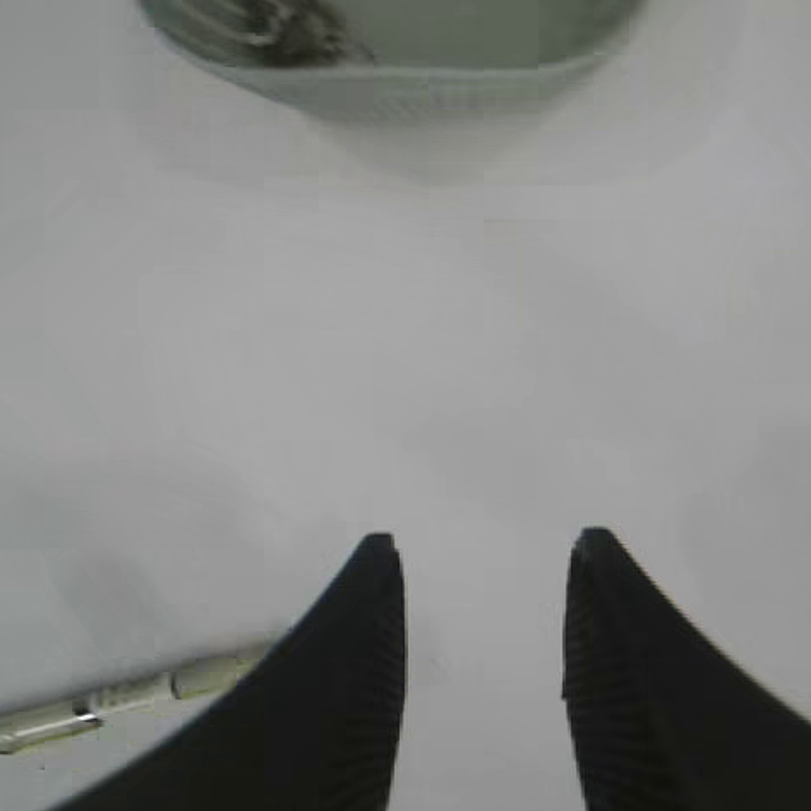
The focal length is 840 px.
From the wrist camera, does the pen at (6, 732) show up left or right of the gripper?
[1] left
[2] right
1
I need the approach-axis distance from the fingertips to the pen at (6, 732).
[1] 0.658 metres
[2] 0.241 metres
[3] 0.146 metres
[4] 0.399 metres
3
